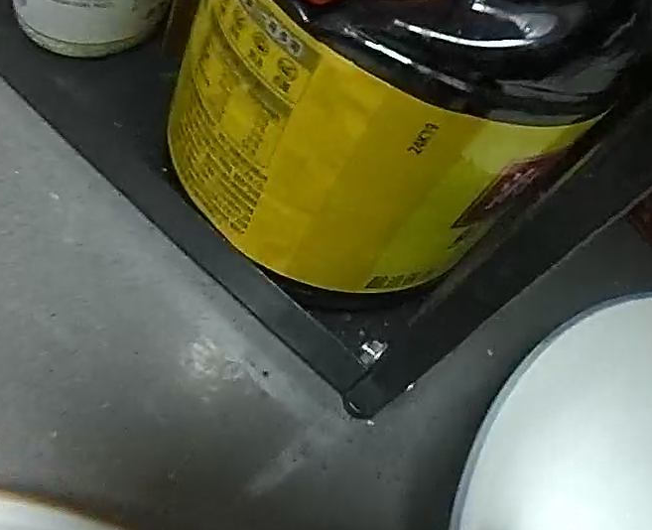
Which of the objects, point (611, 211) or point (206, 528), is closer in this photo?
point (611, 211)

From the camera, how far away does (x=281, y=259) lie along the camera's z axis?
0.175 metres

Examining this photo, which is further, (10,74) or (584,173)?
(10,74)

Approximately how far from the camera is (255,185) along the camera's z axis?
0.526 ft

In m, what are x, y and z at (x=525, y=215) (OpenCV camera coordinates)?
(0.033, -0.009, 0.120)

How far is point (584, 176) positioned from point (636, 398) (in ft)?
0.414

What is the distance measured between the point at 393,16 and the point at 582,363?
0.379 feet

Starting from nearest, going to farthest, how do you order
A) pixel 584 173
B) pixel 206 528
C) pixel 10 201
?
1. pixel 584 173
2. pixel 206 528
3. pixel 10 201

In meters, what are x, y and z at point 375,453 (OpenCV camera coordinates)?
(0.013, 0.052, 0.198)

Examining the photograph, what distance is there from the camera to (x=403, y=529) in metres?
0.190

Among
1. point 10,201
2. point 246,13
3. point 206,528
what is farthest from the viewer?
point 10,201

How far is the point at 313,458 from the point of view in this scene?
0.631 feet

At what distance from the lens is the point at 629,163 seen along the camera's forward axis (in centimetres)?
9.8

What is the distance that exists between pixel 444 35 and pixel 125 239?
11.7 cm

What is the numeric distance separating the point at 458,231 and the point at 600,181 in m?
0.063

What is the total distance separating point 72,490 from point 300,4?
0.124 m

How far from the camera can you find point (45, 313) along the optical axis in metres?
0.188

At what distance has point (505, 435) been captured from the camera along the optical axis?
17.0cm

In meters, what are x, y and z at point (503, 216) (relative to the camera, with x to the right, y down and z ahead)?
(0.040, -0.012, 0.166)

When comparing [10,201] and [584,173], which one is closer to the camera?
[584,173]

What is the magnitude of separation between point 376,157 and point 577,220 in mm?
43

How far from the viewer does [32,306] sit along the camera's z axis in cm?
18.8

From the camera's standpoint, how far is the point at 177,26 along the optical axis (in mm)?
213
